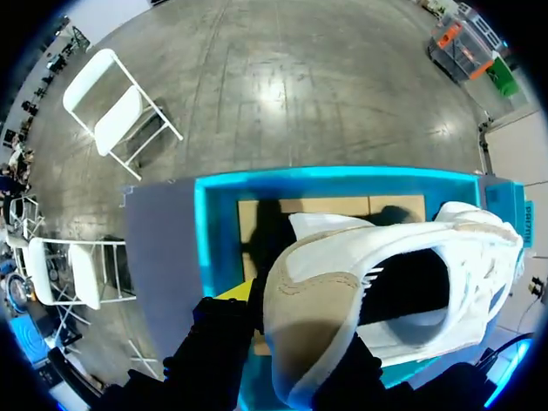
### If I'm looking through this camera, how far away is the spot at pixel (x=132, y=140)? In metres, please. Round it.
1.10 m

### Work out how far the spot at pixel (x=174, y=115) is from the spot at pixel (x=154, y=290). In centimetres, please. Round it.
131 cm

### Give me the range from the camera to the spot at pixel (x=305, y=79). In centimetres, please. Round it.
115 cm

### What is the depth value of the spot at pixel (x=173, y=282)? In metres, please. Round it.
0.27 m

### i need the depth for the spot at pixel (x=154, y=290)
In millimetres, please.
265 mm

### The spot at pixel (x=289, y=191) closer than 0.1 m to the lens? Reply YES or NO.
NO

